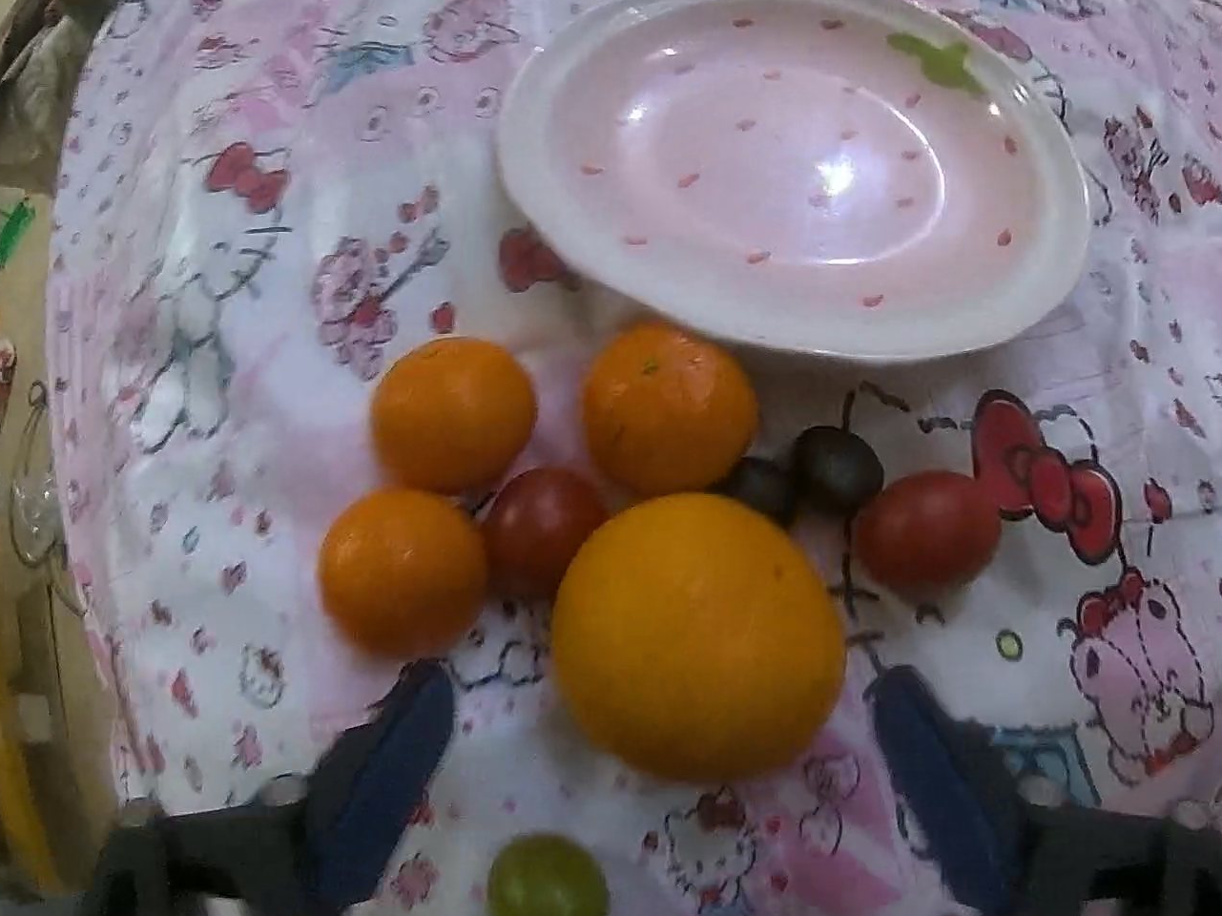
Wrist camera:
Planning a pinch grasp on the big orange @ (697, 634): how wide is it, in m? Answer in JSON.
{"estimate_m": 0.059}
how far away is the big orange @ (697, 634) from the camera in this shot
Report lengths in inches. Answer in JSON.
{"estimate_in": 4.0}
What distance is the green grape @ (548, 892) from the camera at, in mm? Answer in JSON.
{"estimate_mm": 111}
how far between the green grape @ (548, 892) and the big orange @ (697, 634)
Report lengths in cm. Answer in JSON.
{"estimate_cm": 7.2}
